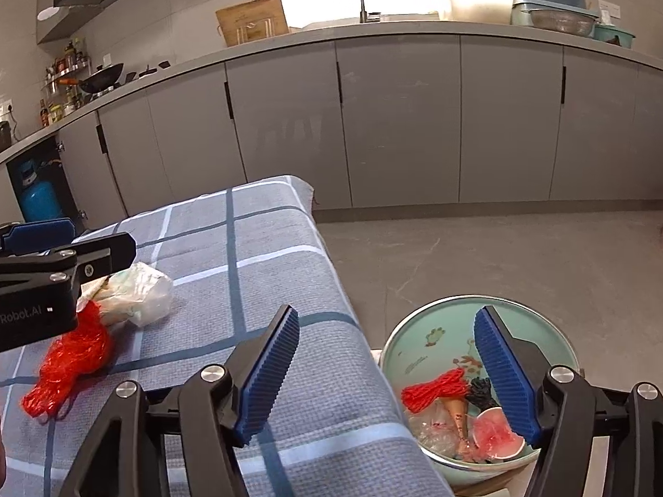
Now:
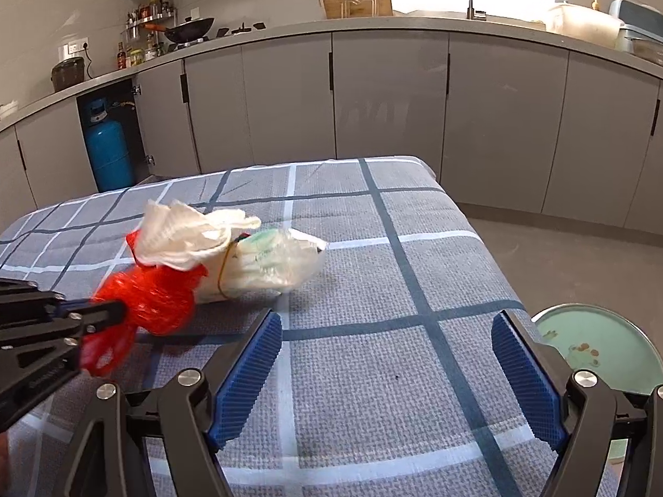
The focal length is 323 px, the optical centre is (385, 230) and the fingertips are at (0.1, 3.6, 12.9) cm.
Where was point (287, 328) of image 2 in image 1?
[137, 359]
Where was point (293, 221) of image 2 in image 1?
[157, 263]
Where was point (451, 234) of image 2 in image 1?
[286, 252]
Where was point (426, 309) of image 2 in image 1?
[242, 330]
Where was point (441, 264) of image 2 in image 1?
[266, 284]
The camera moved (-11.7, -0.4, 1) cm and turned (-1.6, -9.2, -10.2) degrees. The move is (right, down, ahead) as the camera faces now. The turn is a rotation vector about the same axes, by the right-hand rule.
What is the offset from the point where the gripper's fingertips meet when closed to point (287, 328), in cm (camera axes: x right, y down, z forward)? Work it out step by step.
Same point in image 1: (137, 359)
Lens distortion: too large to triangulate
Depth ≈ 21.8 cm
Right of the camera ≈ -7.1 cm
Down from the camera ≈ 7.1 cm
Offset = (right, down, depth) − fingertips = (-7.1, 7.1, 21.8) − (0.1, 3.6, 12.9) = (-7.2, 3.5, 8.9) cm
Would the fingertips close on that exact spot? no
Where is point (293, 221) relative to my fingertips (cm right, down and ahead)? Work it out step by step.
Same point in image 1: (157, 263)
Lens distortion: too large to triangulate
Depth ≈ 33.8 cm
Right of the camera ≈ -9.8 cm
Down from the camera ≈ -0.9 cm
Offset = (right, down, depth) − fingertips = (-9.8, -0.9, 33.8) − (0.1, 3.6, 12.9) = (-9.9, -4.5, 20.9) cm
Would the fingertips close on that exact spot? no
